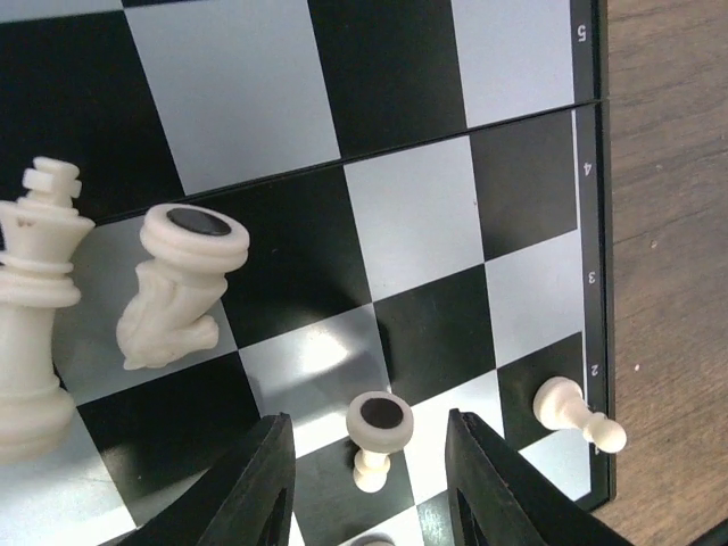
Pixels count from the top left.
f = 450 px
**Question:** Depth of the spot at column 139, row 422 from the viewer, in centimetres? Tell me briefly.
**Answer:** The depth of the spot at column 139, row 422 is 9 centimetres.

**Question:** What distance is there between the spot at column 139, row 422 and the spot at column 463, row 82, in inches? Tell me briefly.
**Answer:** The spot at column 139, row 422 and the spot at column 463, row 82 are 4 inches apart.

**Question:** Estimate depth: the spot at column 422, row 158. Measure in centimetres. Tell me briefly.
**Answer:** From the lens, the spot at column 422, row 158 is about 10 centimetres away.

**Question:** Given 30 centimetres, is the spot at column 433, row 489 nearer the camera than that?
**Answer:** yes

